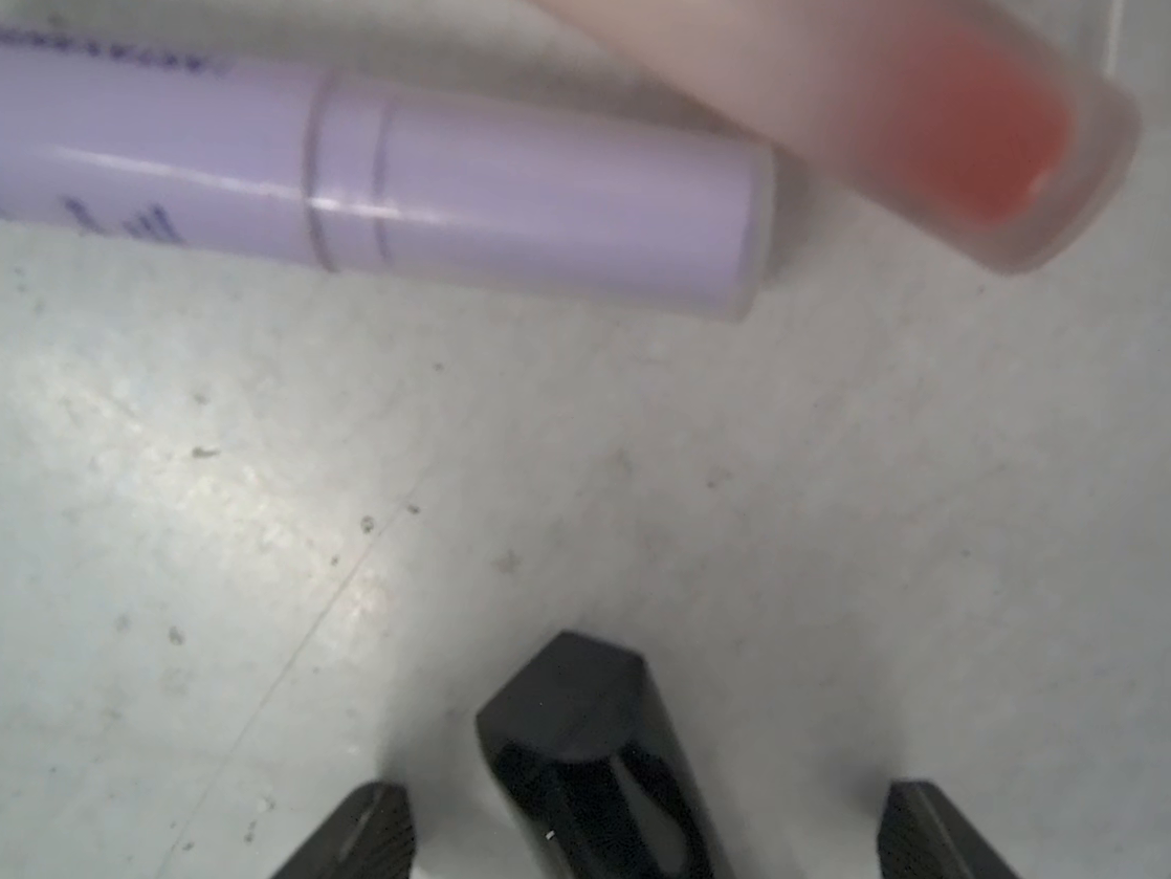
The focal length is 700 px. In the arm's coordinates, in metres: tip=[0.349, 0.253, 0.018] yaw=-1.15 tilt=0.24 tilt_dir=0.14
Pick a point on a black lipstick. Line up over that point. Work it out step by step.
Black lipstick: at (626, 837)
Where the gripper would land: (649, 820)
Gap right in the picture: about -0.004 m
Gap up in the picture: about 0.013 m (as if seen from straight overhead; perspective puts the point's pixel below the landing spot)
Picture right, in the arm's axes = (cos(yaw), sin(yaw)) = (cos(-1.15), sin(-1.15)) = (0.408, -0.913)
Picture up, in the arm's axes = (-sin(yaw), cos(yaw)) = (0.913, 0.408)
Move = gap right * picture right + gap up * picture up = -0.004 * (0.408, -0.913) + 0.013 * (0.913, 0.408) = (0.010, 0.009) m
New position = tip + move = (0.349, 0.253) + (0.010, 0.009) = (0.359, 0.262) m
Distance to move = sqrt(0.010^2 + 0.009^2) = 0.013 m
Lined up already (within 0.02 m)? 0.013 < 0.02, so yes
